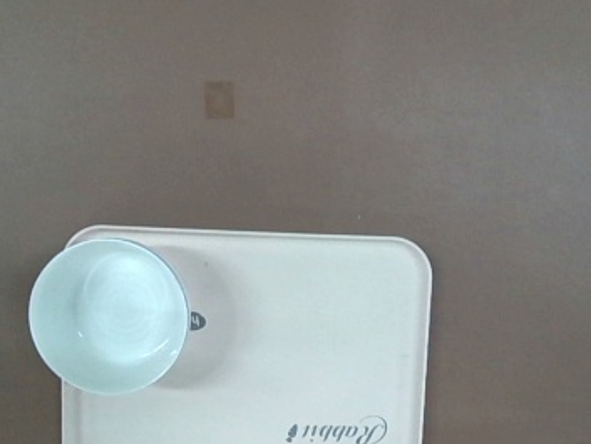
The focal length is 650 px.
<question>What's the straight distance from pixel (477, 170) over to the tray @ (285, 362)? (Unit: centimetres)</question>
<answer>about 23.1 centimetres</answer>
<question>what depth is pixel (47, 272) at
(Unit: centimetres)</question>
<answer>about 49.1 centimetres</answer>
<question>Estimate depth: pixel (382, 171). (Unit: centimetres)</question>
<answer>about 54.6 centimetres</answer>
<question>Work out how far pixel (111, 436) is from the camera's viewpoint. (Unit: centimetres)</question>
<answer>about 55.6 centimetres</answer>
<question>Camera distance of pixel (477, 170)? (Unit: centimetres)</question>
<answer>about 54.5 centimetres</answer>
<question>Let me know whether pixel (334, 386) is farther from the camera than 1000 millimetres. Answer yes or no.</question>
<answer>no</answer>
